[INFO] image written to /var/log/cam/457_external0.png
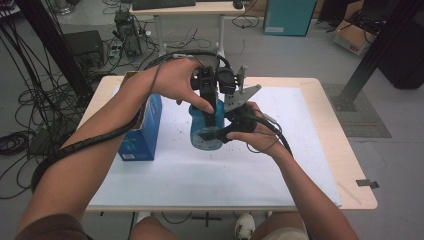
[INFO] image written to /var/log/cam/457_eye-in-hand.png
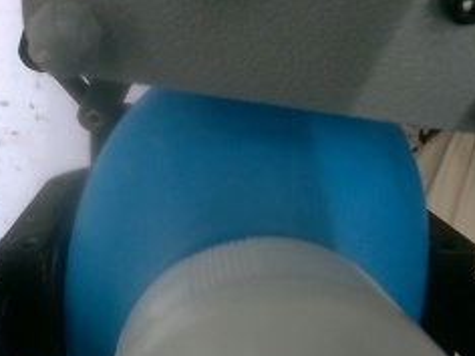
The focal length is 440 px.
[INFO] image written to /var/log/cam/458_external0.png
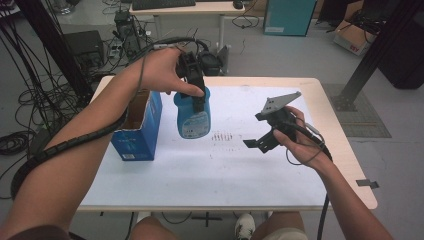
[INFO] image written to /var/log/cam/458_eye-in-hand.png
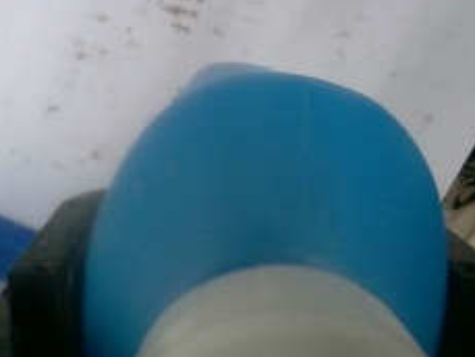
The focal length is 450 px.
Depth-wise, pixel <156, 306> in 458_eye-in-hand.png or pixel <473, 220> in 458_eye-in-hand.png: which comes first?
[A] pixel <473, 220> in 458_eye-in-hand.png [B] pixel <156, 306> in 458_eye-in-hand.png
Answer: B
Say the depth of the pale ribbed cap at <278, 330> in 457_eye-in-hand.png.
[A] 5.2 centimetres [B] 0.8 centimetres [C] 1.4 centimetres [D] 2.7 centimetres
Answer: A
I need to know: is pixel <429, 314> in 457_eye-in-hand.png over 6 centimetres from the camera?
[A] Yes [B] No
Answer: A
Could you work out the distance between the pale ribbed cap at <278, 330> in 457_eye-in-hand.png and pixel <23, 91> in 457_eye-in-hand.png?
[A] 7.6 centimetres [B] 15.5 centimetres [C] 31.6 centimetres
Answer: C
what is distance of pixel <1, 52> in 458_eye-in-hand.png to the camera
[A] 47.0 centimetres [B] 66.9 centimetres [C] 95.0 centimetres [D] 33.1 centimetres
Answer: D
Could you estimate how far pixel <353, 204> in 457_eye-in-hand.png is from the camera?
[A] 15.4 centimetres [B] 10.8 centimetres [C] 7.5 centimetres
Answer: C
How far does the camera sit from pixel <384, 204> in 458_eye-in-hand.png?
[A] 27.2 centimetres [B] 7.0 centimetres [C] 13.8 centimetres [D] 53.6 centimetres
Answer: B
